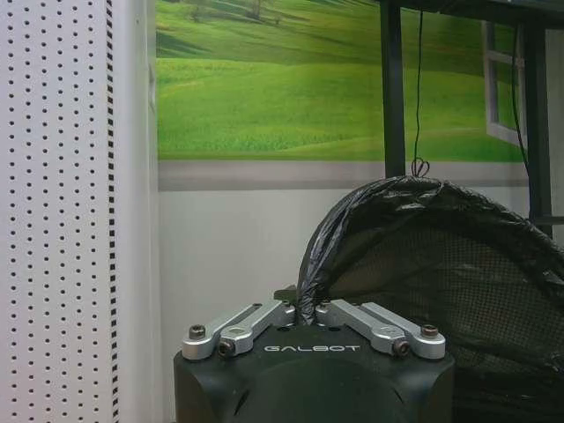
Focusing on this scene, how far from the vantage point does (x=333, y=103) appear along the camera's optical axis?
1.04 meters

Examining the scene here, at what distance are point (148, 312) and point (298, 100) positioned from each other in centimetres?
74.4

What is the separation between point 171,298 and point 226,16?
0.80 meters

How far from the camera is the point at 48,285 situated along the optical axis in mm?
407

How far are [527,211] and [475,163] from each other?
0.842 ft

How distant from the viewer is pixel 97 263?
41.6cm

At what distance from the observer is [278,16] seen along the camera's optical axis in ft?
3.31

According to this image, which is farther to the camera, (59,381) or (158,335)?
(158,335)

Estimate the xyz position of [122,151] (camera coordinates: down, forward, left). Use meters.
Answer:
(-0.083, 0.436, 0.202)

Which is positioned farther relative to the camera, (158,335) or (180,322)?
(180,322)

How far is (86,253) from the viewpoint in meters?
0.41

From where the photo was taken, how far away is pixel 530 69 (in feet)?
3.55

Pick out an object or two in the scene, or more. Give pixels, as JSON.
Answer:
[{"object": "bin", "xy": [441, 265]}]

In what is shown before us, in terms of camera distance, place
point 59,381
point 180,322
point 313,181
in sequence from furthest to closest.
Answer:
1. point 313,181
2. point 180,322
3. point 59,381

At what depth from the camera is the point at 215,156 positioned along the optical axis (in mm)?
962

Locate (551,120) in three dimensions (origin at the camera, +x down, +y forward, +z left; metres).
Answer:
(-0.320, 1.132, -0.887)

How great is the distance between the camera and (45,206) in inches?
16.16

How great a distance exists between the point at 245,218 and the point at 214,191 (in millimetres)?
114
